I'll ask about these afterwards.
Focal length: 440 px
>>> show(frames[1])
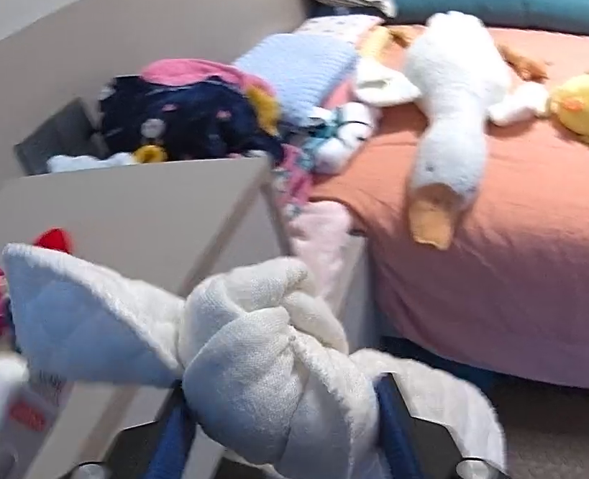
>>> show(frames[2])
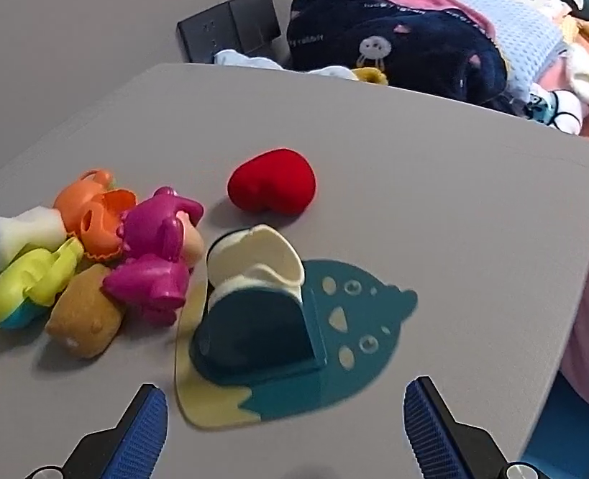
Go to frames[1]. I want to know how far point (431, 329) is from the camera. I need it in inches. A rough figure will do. ~34 inches
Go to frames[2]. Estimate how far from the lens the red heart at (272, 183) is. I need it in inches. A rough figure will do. ~9 inches
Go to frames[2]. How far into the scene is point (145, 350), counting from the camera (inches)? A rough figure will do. ~7 inches
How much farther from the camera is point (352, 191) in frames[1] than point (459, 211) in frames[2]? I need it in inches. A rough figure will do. 24 inches
